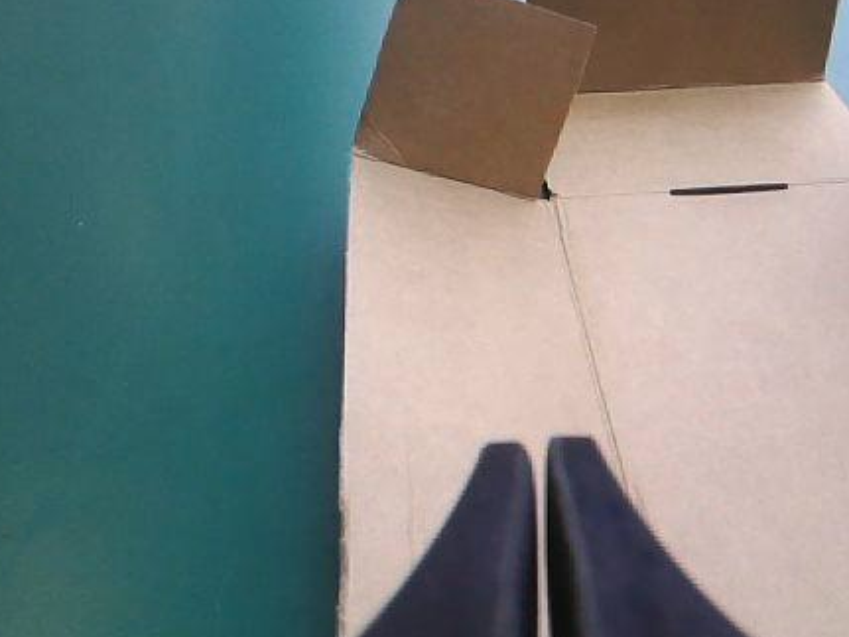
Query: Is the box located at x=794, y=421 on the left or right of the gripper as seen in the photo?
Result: Should be right.
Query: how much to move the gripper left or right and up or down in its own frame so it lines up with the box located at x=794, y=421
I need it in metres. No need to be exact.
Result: Move 0.10 metres to the right and 0.12 metres down.
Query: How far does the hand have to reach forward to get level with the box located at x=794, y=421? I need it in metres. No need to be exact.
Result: Approx. 0.22 metres.
